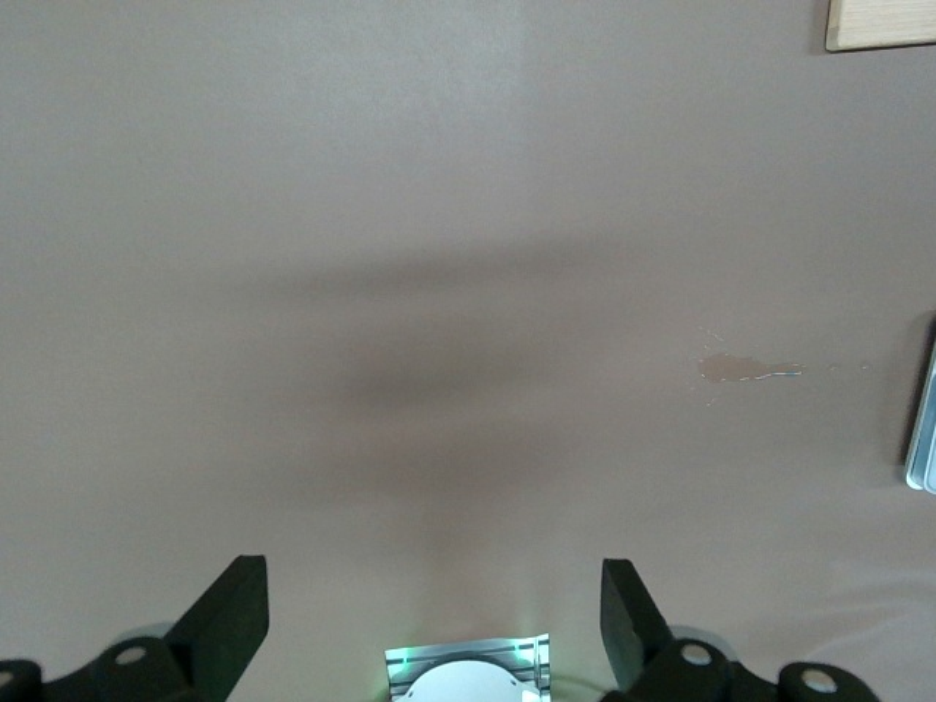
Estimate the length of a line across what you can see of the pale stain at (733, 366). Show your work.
Physical size: about 9.8 cm
Edge pixels: (699, 368), (793, 363)
Size in the image = sqrt((793 - 699)^2 + (368 - 363)^2) = 94 px
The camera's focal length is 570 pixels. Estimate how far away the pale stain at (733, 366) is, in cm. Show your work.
Depth = focal length * physical size / size in the image = 570 * 9.8 / 94 = 59.4 cm
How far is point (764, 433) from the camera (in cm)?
59.5
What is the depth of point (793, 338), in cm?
55.9
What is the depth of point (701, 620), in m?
0.683
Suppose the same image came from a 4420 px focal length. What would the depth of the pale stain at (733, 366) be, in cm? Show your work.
Depth = focal length * physical size / size in the image = 4420 * 9.8 / 94 = 460.8 cm
